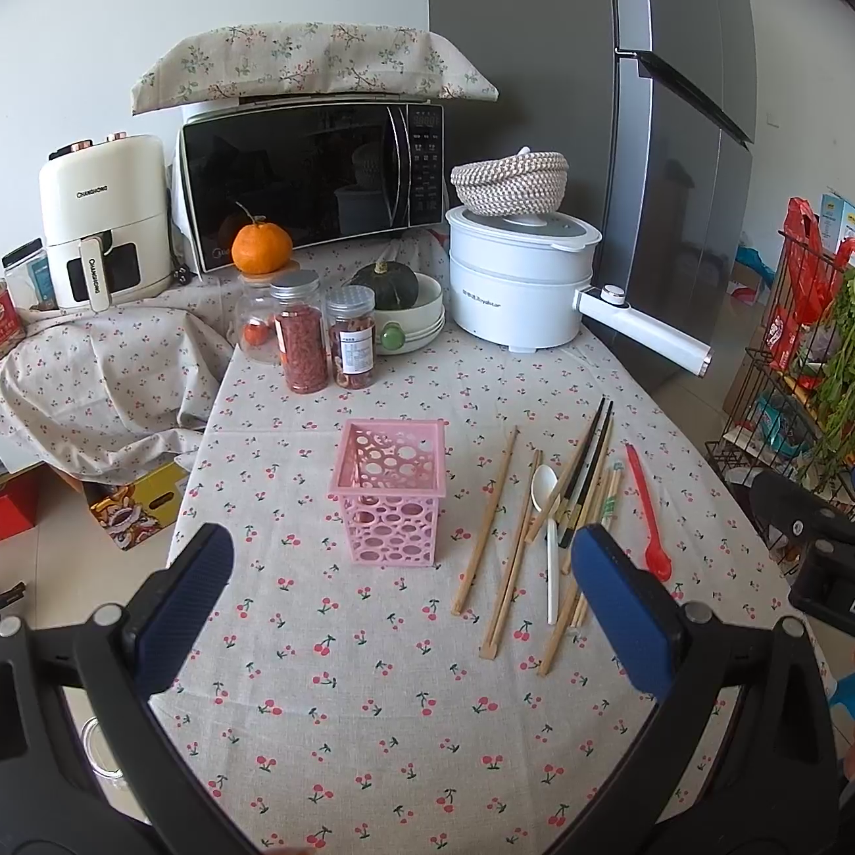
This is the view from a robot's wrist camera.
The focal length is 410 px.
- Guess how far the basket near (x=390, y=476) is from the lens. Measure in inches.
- Somewhere near 13.5 inches.
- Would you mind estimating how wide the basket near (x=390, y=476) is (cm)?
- I'd put it at 7.3 centimetres.
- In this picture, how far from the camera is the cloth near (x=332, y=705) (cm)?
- Approximately 22.5 centimetres.
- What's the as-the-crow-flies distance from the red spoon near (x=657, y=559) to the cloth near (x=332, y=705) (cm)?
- About 29.8 centimetres apart.
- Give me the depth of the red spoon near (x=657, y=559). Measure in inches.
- I'd estimate 11.7 inches.
